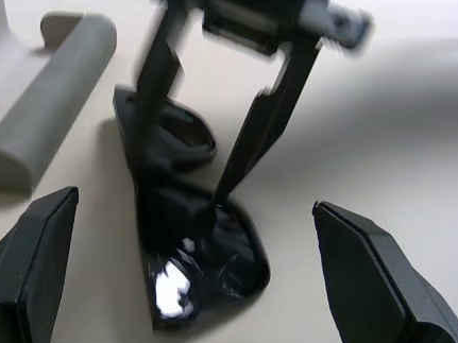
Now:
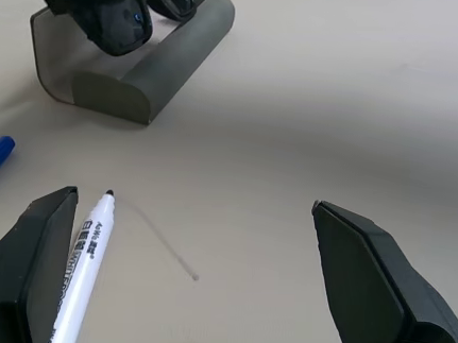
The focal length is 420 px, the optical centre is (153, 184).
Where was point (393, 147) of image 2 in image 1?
[323, 171]
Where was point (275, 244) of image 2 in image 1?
[221, 340]
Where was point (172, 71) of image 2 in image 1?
[51, 119]
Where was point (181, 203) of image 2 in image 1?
[89, 304]
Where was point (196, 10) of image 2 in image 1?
[70, 34]
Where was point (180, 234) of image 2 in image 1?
out of view
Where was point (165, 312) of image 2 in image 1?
out of view
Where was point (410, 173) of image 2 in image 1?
[349, 203]
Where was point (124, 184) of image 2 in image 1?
hidden
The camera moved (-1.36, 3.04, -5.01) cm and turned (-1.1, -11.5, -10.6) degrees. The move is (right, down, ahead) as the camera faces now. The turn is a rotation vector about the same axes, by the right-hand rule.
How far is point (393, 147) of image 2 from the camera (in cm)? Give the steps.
Match in image 1: (323, 171)
Lens distortion: small
Corrected for the turn = (323, 171) rotated by (1.1, 11.5, 10.6) degrees = (431, 204)
Shift in y = 204 - 147 = 57 px
Pixels from centre = 204 - 184 = 20 px
Depth = (focal length * move down - pixels from centre * move ahead) / shift = (420 * 3.04 - 20 * (-5.01)) / 57 = (1276.8 - (-100.2)) / 57 = 1377 / 57 = 24.2 cm
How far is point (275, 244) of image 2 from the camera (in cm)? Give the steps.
Match in image 1: (221, 340)
Lens distortion: small
Corrected for the turn = (221, 340) rotated by (1.1, 11.5, 10.6) degrees = (279, 356)
Shift in y = 356 - 244 = 112 px
Pixels from centre = 356 - 184 = 172 px
Depth = (focal length * move down - pixels from centre * move ahead) / shift = (420 * 3.04 - 172 * (-5.01)) / 112 = (1276.8 - (-861.72)) / 112 = 2138.52 / 112 = 19.1 cm
